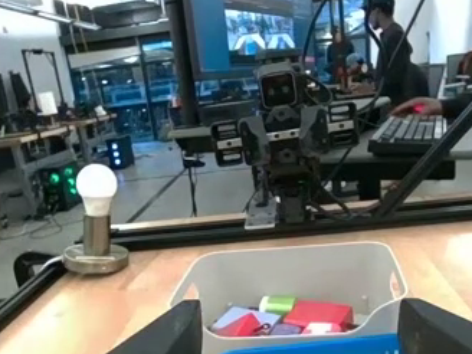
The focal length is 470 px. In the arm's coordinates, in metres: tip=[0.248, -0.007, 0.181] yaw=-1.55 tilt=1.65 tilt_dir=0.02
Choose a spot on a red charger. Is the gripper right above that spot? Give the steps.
Red charger: at (311, 310)
Where the gripper would land: below the picture
Offset right in the picture ≈ 0.026 m
Offset up in the picture ≈ 0.316 m
Picture right, in the arm's axes = (cos(yaw), sin(yaw)) = (cos(-1.55), sin(-1.55)) = (0.021, -1.000)
Picture up, in the arm's axes = (-sin(yaw), cos(yaw)) = (1.000, 0.021)
Move = offset right · picture right + offset up · picture up = 0.026 · (0.021, -1.000) + 0.316 · (1.000, 0.021) = (0.317, -0.019) m
Target = tip + move = (0.248, -0.007) + (0.317, -0.019) = (0.565, -0.026) m
Distance to move = √(0.317² + (-0.019)²) = 0.318 m
Lined up (within 0.02 m)? 0.318 ≥ 0.02, so no
